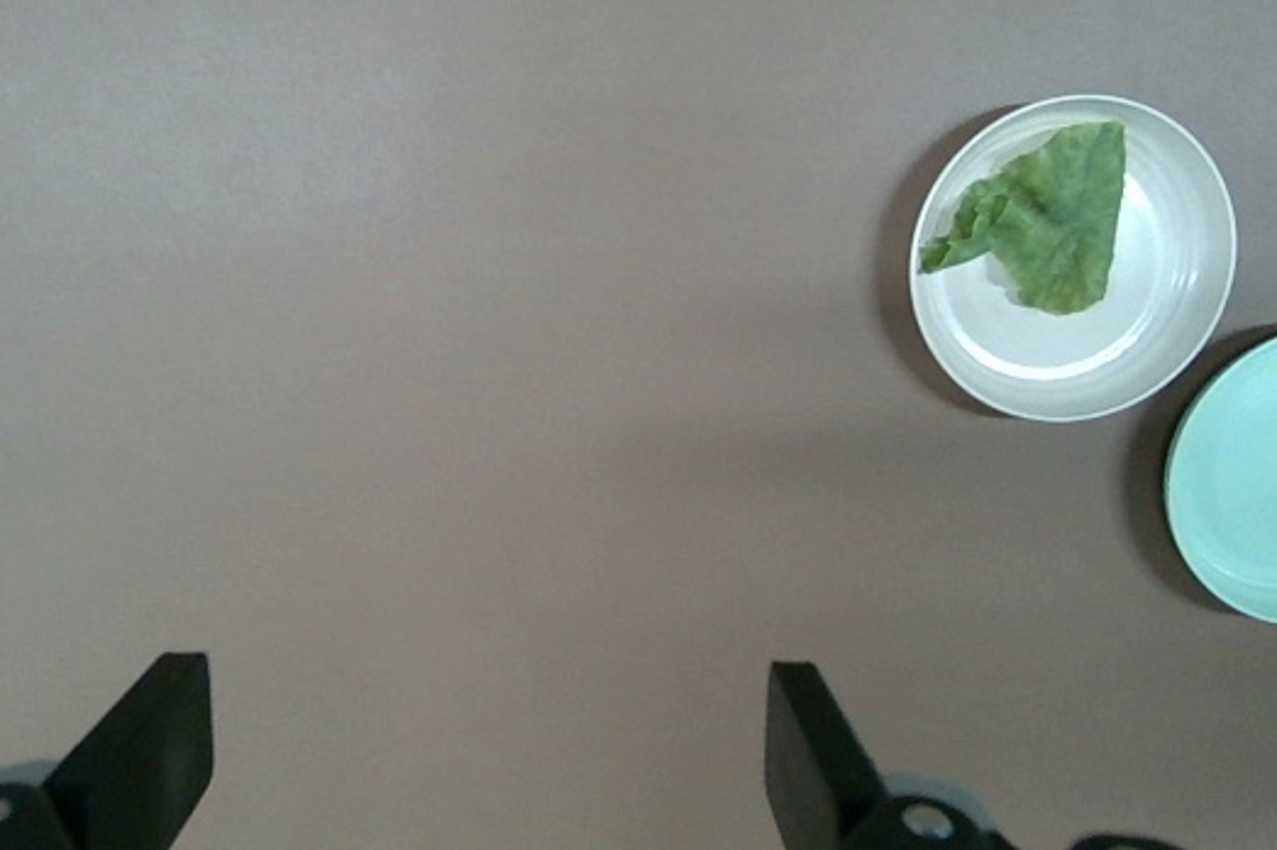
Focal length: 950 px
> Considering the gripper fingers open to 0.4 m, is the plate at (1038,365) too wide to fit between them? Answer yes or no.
No
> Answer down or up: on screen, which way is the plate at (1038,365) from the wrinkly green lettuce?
Down
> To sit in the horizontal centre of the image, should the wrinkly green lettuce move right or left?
Left
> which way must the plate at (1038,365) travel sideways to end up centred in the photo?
Left
